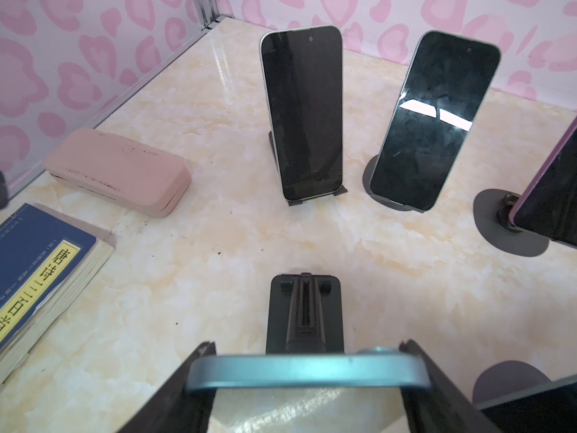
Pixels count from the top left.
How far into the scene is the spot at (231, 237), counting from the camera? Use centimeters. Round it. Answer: 28 cm
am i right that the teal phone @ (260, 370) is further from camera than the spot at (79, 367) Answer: No
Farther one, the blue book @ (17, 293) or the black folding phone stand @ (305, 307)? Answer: The blue book
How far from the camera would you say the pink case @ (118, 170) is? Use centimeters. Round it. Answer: 29 cm
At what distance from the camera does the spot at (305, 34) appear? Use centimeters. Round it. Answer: 20 cm
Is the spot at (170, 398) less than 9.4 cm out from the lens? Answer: Yes
